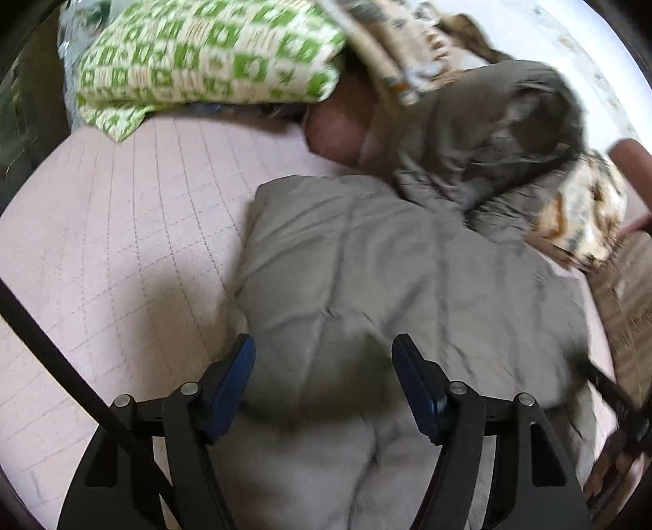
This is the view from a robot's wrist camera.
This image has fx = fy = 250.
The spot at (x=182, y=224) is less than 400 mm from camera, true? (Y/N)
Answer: Y
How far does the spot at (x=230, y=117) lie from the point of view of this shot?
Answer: approx. 336 mm
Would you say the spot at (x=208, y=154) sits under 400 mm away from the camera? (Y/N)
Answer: Y
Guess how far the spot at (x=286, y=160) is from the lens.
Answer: approx. 325 mm
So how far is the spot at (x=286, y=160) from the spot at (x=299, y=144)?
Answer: approx. 59 mm
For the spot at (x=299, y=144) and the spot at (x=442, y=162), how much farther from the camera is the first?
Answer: approx. 138 mm
